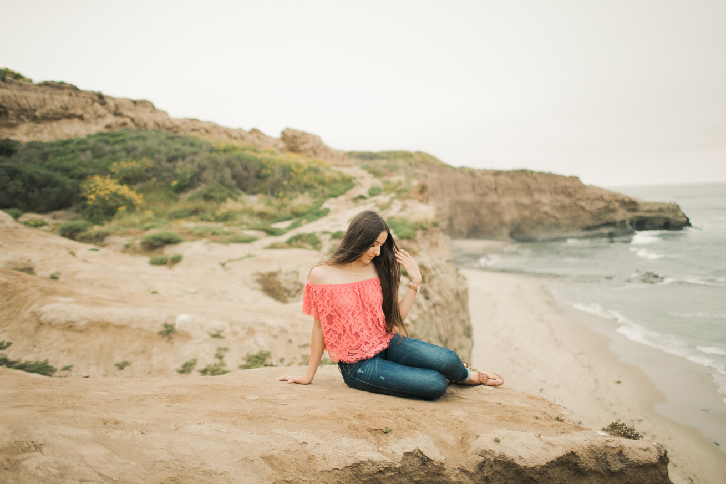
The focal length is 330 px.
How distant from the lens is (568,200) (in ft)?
111

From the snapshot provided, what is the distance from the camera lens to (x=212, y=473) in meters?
1.48

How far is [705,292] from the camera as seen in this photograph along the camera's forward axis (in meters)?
14.5

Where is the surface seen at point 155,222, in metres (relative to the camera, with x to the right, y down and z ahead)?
(-6.47, -0.60, 10.16)

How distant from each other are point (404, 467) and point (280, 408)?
2.98 feet

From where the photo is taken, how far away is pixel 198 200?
12.9 meters

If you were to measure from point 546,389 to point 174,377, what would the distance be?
835 centimetres

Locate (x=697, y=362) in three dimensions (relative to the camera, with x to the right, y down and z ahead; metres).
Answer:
(8.95, 3.23, 8.77)

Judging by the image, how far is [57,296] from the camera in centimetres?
431

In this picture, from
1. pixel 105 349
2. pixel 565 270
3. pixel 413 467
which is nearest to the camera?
pixel 413 467

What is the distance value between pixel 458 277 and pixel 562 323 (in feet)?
17.5

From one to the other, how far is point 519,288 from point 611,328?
5532 millimetres

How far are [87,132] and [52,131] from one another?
63.0 inches

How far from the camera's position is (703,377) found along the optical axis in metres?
8.11

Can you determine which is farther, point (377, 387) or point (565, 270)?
point (565, 270)

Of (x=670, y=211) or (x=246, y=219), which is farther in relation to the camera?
(x=670, y=211)

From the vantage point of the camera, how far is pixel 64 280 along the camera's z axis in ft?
17.3

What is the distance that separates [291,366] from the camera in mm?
4042

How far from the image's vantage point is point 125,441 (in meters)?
1.55

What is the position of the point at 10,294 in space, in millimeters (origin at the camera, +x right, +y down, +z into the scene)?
(-4439, 658, 4087)

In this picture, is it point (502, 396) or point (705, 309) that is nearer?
point (502, 396)

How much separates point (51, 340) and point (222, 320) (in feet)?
6.08

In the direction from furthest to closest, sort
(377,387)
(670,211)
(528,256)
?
1. (670,211)
2. (528,256)
3. (377,387)
